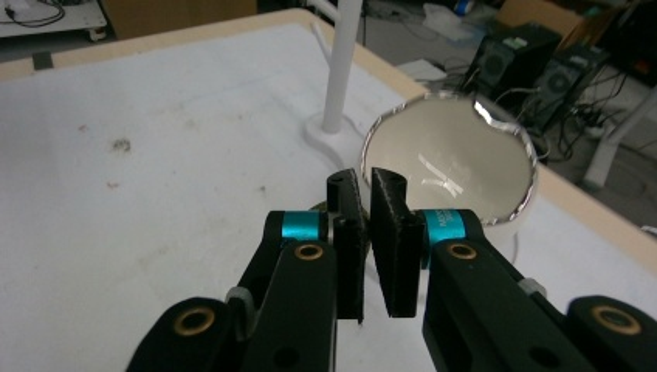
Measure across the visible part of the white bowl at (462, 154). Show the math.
Actual size ~ 12.4 cm
Edges: (378, 117), (532, 197)
Size in the image = sqrt((532 - 378)**2 + (197 - 117)**2) = 174 px
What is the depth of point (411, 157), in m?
0.290
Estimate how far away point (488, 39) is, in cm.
139.0
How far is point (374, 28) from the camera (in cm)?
214.7
